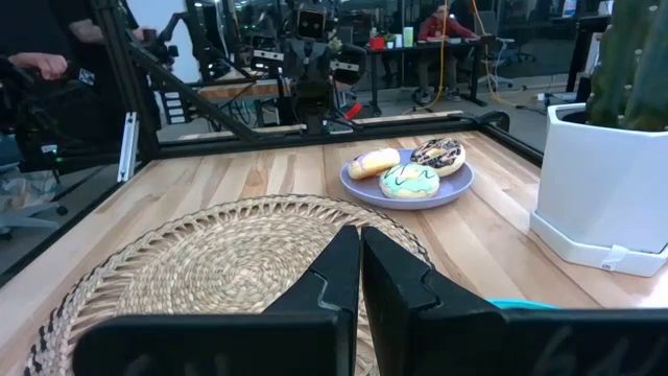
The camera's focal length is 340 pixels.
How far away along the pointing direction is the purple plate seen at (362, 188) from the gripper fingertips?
15.0 in.

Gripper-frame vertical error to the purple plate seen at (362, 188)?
Down 4.8 in.

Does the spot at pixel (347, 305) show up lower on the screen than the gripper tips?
Yes.

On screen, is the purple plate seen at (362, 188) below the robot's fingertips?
No.

